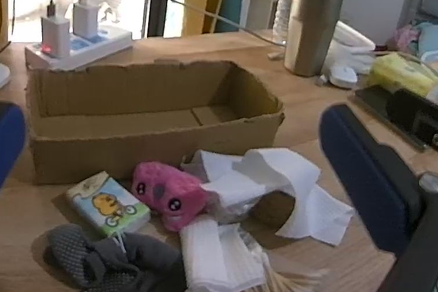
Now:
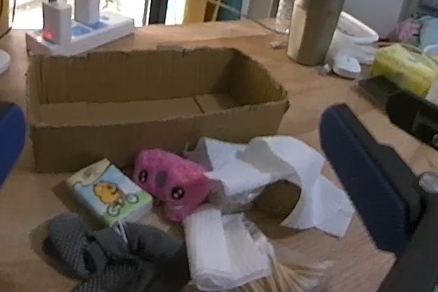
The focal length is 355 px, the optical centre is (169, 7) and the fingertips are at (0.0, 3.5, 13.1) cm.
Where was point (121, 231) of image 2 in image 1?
[119, 241]
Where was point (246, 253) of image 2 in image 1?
[242, 262]
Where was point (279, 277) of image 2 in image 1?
[274, 286]
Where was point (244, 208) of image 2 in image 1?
[240, 218]
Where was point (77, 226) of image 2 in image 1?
[77, 236]
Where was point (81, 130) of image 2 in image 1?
[80, 143]
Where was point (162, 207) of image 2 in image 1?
[160, 218]
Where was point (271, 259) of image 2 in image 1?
[266, 268]
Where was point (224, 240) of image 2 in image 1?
[220, 250]
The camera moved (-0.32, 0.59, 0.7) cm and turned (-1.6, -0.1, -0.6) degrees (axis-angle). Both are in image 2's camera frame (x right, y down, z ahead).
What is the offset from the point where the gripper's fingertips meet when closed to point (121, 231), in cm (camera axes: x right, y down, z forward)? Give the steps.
Same point in image 1: (119, 241)
Lens distortion: too large to triangulate
Estimated depth: about 22.0 cm
Right of the camera: about -3.5 cm
Down from the camera: about 16.3 cm
From the fingertips = (right, down, depth) - fingertips = (-3.5, 16.3, 22.0) - (0.0, 3.5, 13.1) = (-3.5, 12.8, 8.9) cm
Would closing now pinch that exact spot? no
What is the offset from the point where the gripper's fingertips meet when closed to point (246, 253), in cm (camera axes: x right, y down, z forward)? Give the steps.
Same point in image 1: (242, 262)
Lens distortion: too large to triangulate
Estimated depth: about 20.1 cm
Right of the camera: about 5.4 cm
Down from the camera: about 17.3 cm
From the fingertips = (right, down, depth) - fingertips = (5.4, 17.3, 20.1) - (0.0, 3.5, 13.1) = (5.4, 13.8, 7.0) cm
Would closing now pinch that exact spot? no
